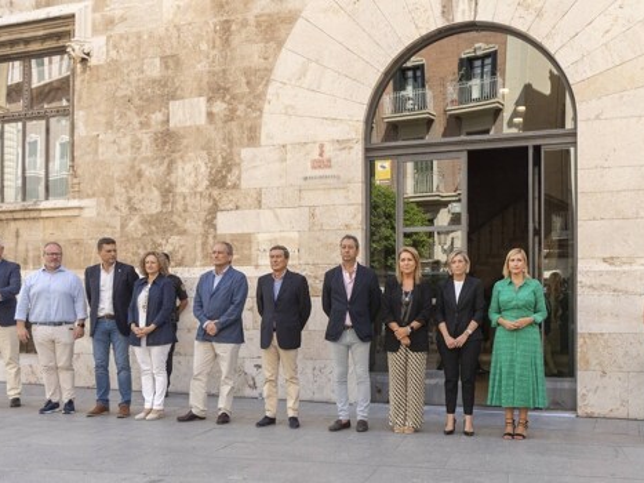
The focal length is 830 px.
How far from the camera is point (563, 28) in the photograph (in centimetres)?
909

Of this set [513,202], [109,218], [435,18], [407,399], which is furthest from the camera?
[513,202]

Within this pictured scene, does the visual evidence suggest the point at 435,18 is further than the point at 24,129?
No

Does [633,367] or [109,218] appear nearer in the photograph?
[633,367]

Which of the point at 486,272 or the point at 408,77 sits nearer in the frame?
the point at 408,77

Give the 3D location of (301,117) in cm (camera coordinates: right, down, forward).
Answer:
(-26, -153, 1026)

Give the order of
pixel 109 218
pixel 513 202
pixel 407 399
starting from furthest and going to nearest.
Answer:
pixel 513 202 > pixel 109 218 > pixel 407 399

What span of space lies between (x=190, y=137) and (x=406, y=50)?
304cm

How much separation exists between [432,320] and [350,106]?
9.29 ft

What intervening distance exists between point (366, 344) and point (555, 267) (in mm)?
2569

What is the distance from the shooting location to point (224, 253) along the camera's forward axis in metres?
8.84

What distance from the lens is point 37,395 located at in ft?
35.8

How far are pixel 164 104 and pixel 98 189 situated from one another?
1.52 m

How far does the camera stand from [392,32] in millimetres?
9832

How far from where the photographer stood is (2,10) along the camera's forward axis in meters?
12.3

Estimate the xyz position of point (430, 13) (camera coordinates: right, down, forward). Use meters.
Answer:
(1.28, -2.68, 9.66)

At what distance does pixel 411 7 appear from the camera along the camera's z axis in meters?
9.74

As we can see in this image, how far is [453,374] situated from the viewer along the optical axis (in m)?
8.04

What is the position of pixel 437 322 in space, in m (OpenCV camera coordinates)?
(1.15, 0.80, 8.16)

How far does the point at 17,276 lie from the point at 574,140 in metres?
6.72

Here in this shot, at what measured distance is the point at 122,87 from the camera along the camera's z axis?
11.4 metres

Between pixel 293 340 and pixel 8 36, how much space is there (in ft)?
22.9

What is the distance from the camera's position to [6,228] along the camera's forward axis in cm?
1206
